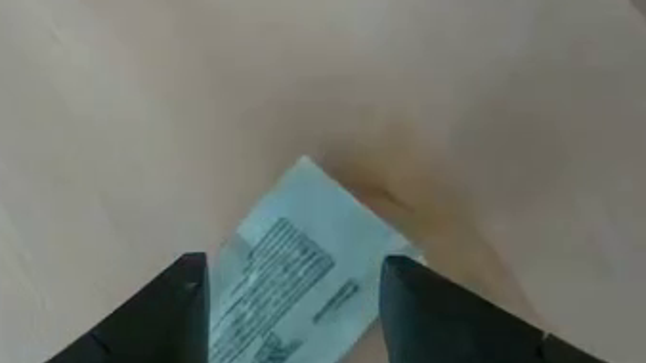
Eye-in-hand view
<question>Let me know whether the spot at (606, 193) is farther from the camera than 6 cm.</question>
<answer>Yes.</answer>
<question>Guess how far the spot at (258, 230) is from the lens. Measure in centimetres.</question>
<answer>11.7 cm.</answer>
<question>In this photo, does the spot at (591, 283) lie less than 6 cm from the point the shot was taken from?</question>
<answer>No.</answer>
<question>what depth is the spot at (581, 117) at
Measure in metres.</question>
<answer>0.116 m.</answer>
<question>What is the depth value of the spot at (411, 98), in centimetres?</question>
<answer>11.8 cm.</answer>
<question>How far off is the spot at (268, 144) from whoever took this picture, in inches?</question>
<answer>4.7 in.</answer>
